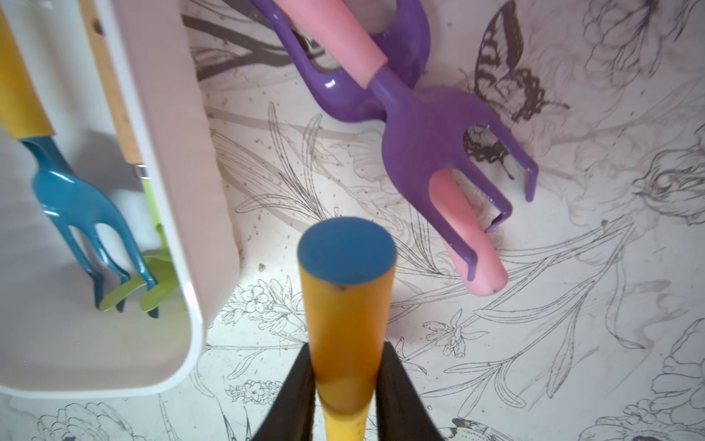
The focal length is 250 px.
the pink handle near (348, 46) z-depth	0.117 metres
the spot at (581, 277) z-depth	0.167 metres
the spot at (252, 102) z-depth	0.154 metres
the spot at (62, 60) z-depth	0.153 metres
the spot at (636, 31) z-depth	0.131 metres
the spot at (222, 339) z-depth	0.202 metres
